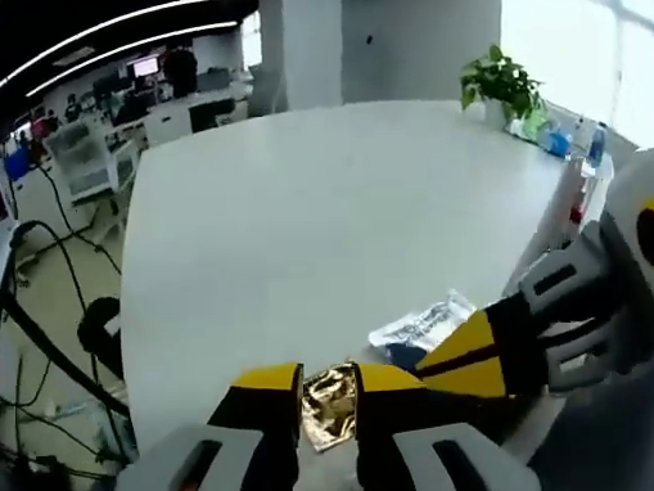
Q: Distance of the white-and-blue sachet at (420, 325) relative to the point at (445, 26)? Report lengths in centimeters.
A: 319.5
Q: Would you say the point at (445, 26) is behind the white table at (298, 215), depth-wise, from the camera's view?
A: yep
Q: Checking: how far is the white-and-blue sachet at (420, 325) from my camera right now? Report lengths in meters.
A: 0.240
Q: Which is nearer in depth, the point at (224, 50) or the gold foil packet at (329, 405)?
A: gold foil packet at (329, 405)
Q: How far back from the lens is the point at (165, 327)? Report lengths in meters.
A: 0.244
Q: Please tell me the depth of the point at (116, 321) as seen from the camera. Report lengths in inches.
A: 32.5
